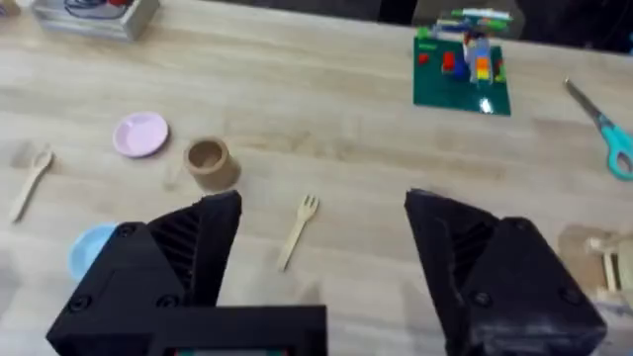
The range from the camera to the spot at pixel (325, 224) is 19.5 in.
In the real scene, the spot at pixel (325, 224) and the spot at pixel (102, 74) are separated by 18.0 in, point to point.
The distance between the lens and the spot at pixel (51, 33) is 25.6 in.
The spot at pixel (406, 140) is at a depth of 22.2 in.
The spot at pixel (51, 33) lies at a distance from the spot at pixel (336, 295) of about 26.6 in.
